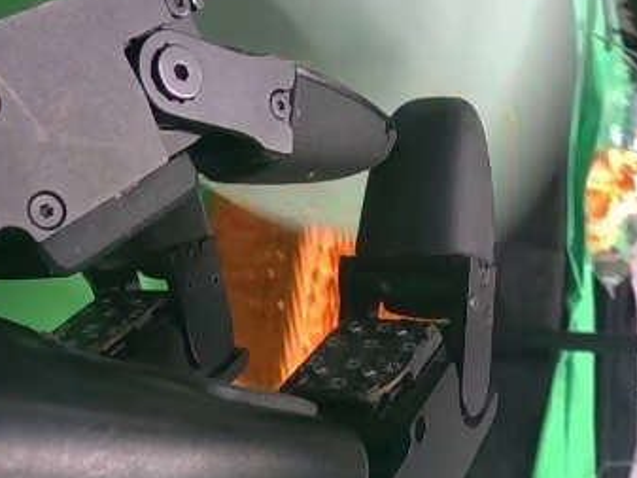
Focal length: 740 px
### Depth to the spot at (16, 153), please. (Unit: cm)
About 8.1 cm

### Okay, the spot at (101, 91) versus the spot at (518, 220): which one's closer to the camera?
The spot at (101, 91)

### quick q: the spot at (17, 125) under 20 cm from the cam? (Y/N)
Y

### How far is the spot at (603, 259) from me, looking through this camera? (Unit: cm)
About 105.5 cm

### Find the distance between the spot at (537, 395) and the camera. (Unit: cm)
About 87.8 cm

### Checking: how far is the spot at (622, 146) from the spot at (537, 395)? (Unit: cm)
About 37.6 cm

